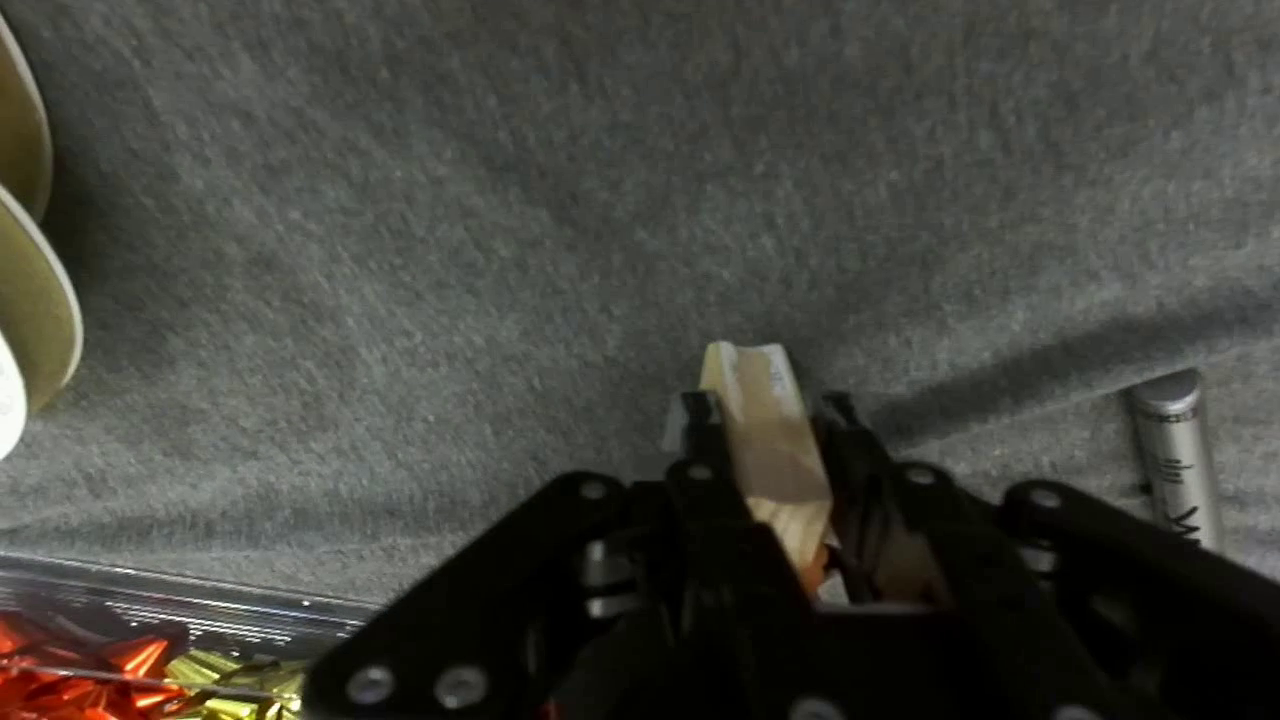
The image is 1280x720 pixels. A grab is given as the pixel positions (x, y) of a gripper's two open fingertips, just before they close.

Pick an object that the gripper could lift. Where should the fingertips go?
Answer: [[1088, 482], [1253, 401]]

